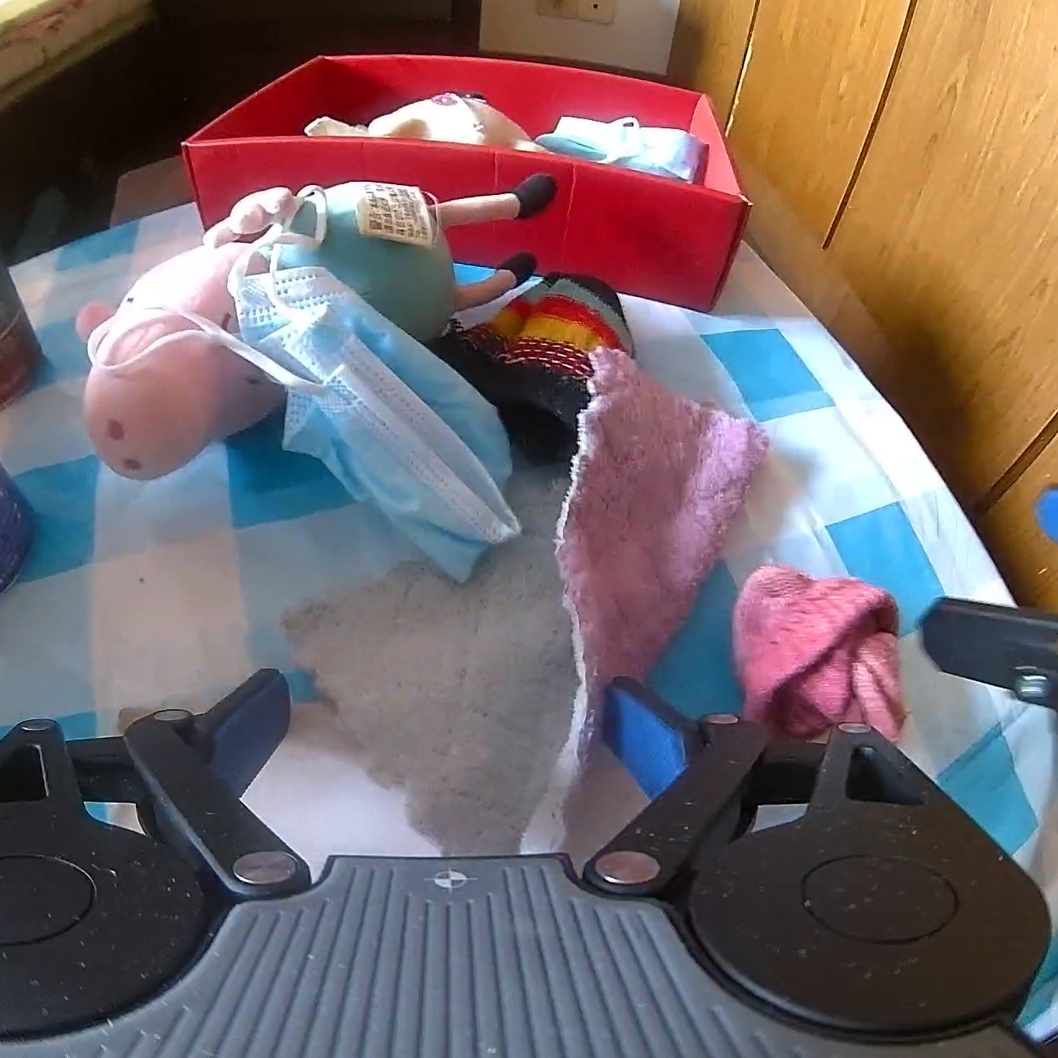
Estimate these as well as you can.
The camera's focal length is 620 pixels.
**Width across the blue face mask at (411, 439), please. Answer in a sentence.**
The real-world width of the blue face mask at (411, 439) is close to 4.6 centimeters.

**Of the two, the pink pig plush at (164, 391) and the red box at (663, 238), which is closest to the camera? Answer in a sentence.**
The pink pig plush at (164, 391) and the red box at (663, 238) differ in depth, and the closer of them is the pink pig plush.

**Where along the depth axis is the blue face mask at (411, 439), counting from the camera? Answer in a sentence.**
The distance from the camera to the blue face mask at (411, 439) is 17.0 centimeters.

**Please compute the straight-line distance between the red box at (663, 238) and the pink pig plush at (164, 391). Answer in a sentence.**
The distance from the red box at (663, 238) to the pink pig plush at (164, 391) is 21.6 centimeters.

